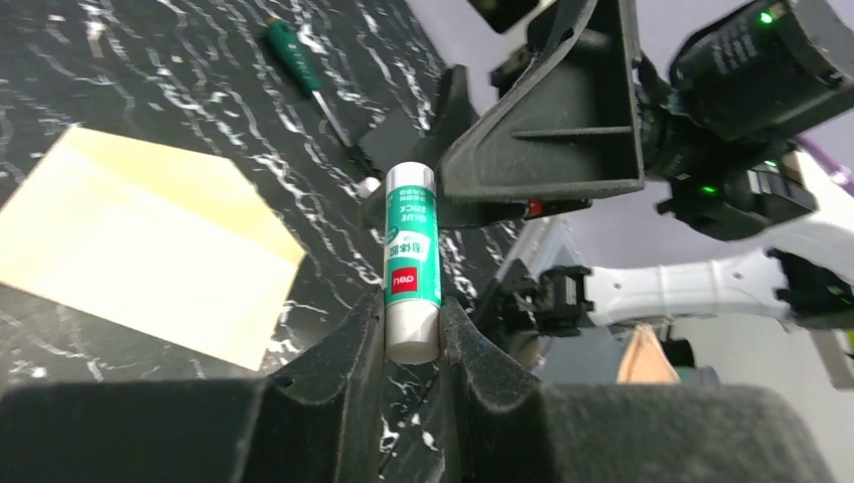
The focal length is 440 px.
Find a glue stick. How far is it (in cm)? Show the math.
Position in the image: (410, 277)
Edge pixels: (384, 263), (438, 263)
Size in the image = 438 - 384 = 54 px
True size ≈ 1.8 cm
Distance = focal length × true size / size in the image = 440 × 1.8 / 54 = 14.7 cm
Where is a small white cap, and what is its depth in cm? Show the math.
Position in the image: (410, 314)
Edge pixels: (411, 300), (411, 364)
Size in the image = 364 - 300 = 64 px
True size ≈ 2.0 cm
Distance = focal length × true size / size in the image = 440 × 2.0 / 64 = 13.8 cm
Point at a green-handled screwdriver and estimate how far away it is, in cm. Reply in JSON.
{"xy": [283, 37], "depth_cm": 48.4}
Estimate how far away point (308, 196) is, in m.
0.48
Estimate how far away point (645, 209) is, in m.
0.77
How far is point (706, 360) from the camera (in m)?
2.64
